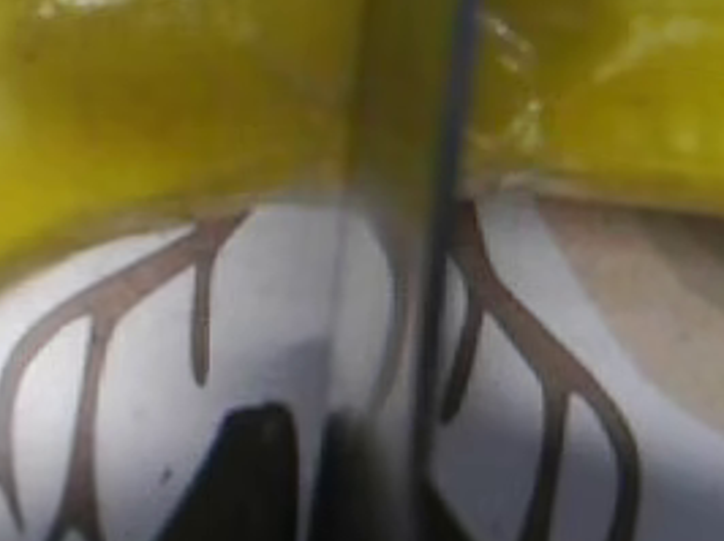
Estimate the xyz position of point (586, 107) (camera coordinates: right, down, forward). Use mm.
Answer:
(17, -13, 104)

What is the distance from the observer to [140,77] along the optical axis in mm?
101

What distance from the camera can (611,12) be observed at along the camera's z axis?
104mm

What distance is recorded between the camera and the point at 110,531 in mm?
131

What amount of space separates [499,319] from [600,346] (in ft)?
0.033

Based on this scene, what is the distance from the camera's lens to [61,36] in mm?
101

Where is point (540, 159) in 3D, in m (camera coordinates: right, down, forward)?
(0.014, -0.009, 0.106)

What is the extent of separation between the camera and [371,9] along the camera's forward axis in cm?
10.4

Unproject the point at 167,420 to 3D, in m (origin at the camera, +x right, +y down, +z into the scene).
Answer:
(-0.019, 0.014, 0.131)

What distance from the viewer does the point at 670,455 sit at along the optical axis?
13.4cm

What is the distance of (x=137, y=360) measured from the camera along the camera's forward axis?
0.130 m

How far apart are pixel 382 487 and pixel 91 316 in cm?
4.1

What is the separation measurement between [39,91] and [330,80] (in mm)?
23

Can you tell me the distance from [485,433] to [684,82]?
4.4 cm

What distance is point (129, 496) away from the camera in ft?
0.429

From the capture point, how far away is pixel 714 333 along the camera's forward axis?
0.438 ft

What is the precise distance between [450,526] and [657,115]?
0.035 metres
